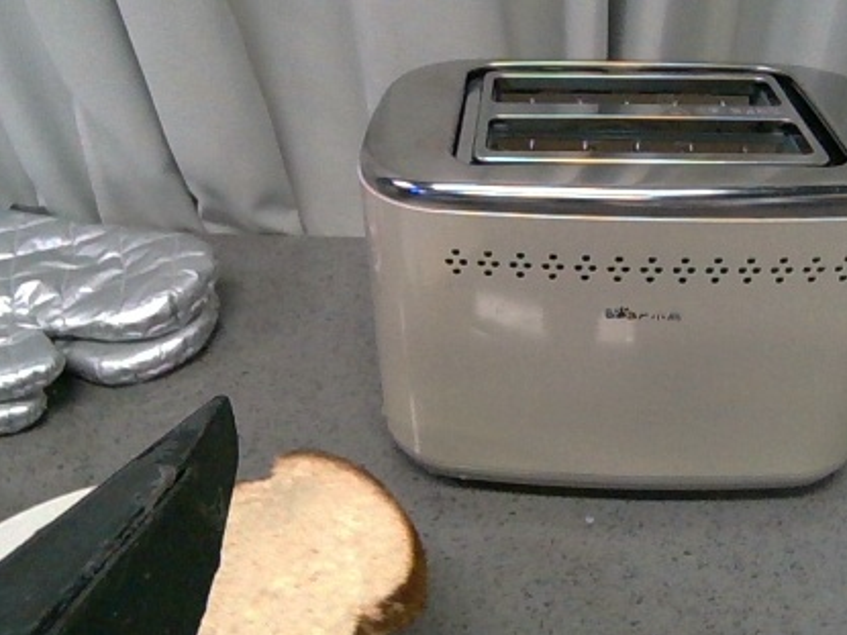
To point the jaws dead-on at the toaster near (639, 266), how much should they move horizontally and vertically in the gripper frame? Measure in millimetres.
right: 54 / down: 109

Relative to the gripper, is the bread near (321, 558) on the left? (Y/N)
Y.

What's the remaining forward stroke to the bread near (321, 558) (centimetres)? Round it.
12

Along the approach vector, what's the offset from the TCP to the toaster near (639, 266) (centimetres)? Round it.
21

